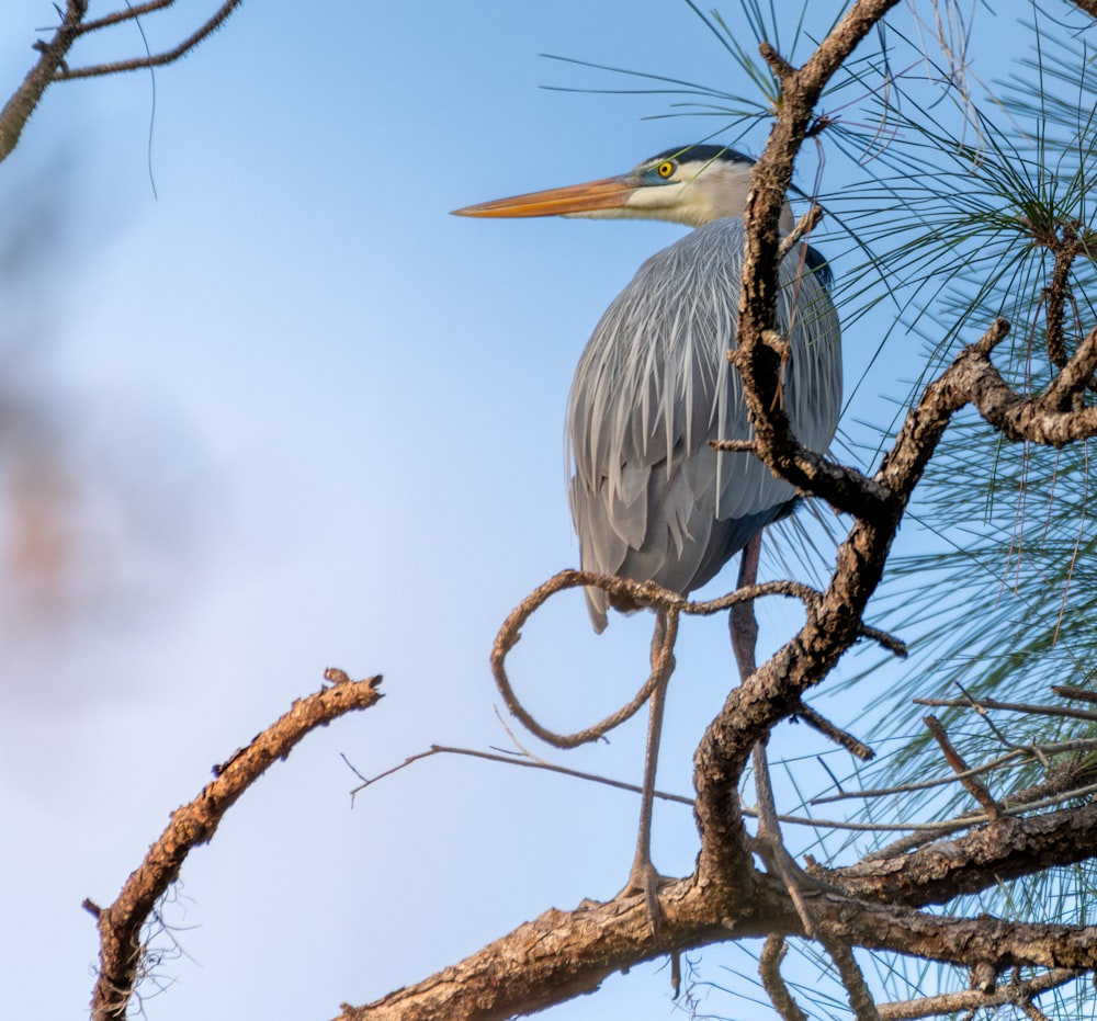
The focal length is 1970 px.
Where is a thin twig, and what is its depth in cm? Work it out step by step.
Position in the image: (963, 769)
Endpoints: (925, 716), (997, 820)
Apparent size = sqrt((997 - 925)^2 + (820 - 716)^2) = 126 px
Actual size: about 11.0 cm
Distance = focal length * actual size / apparent size = 1970 * 11.0 / 126 = 172.0 cm
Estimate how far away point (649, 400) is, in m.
2.390
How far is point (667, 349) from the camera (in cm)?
248.2
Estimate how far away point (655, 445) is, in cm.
233.7
